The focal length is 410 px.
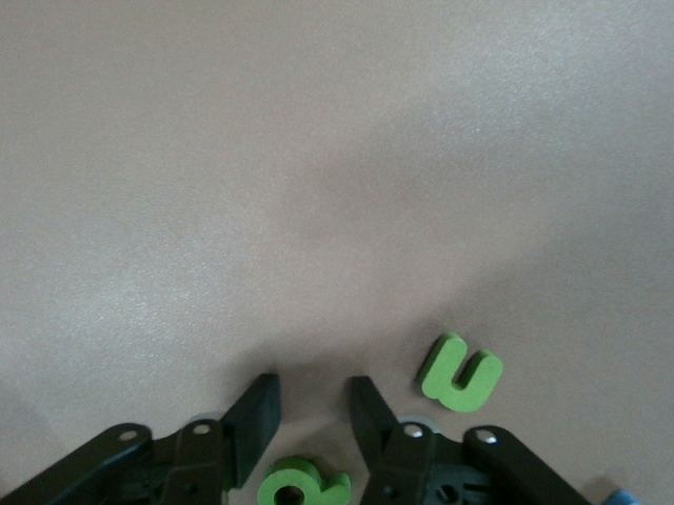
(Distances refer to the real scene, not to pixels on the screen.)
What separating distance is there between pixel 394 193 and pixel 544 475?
0.096 metres

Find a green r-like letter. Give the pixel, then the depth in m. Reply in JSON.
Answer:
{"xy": [300, 485], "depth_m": 0.151}

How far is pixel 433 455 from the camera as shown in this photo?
0.109 meters

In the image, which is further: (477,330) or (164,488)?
(477,330)

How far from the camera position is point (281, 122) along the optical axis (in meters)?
0.148

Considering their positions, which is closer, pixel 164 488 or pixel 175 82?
pixel 164 488

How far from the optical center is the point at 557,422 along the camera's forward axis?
0.152m

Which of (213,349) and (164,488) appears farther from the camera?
(213,349)

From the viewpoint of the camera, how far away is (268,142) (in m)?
0.149

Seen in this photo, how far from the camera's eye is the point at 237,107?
148 millimetres

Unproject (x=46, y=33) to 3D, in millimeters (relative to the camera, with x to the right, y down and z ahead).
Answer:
(-108, -82, 149)

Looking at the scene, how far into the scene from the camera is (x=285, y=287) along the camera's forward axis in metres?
0.152

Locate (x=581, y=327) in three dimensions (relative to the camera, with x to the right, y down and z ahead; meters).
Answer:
(0.089, 0.026, 0.149)

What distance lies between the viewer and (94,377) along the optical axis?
15.7 centimetres

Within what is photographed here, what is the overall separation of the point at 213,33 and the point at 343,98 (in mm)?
53

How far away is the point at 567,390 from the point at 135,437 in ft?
0.479

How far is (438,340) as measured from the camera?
150mm

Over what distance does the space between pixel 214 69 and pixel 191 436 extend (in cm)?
12.3
